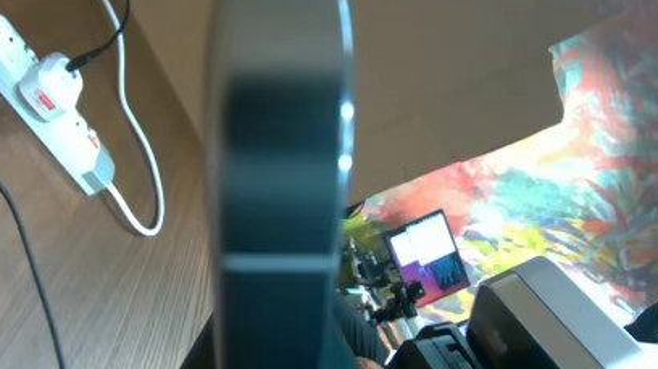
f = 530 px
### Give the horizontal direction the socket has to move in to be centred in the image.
Right.

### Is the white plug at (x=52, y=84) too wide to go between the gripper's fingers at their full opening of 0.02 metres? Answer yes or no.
Yes.

